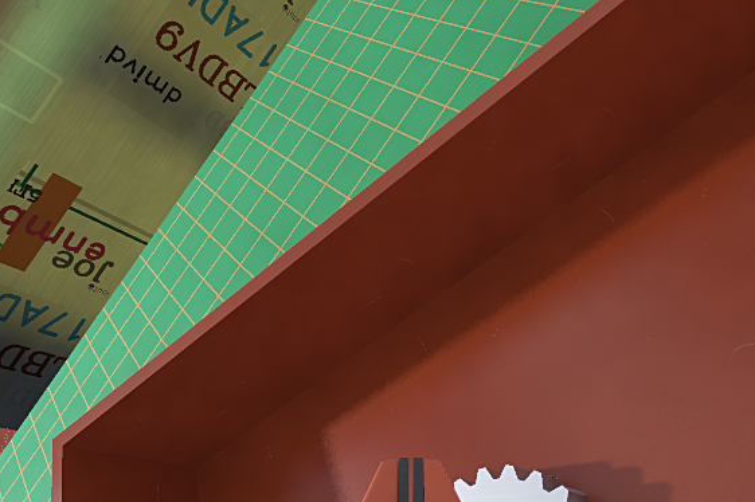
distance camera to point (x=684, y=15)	158 millimetres
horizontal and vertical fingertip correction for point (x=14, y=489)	left: 208 millimetres and down: 141 millimetres
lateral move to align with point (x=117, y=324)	left: 156 millimetres
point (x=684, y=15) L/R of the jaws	right
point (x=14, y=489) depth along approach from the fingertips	172 millimetres
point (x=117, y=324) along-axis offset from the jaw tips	206 millimetres
